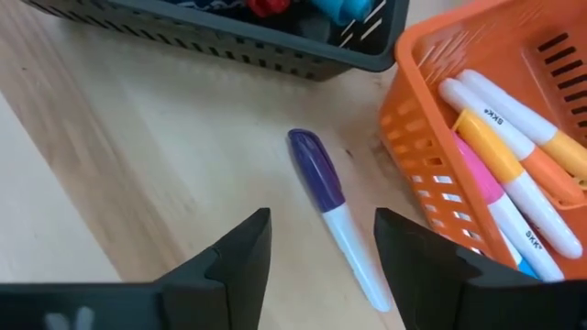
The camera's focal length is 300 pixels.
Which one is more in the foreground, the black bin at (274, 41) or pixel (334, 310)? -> the black bin at (274, 41)
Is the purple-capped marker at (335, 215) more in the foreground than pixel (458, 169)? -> no
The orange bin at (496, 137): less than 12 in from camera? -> yes
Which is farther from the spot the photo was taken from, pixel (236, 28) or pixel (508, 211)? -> pixel (508, 211)
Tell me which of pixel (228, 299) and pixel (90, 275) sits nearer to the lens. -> pixel (228, 299)
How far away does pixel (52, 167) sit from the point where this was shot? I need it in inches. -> 5.0 in
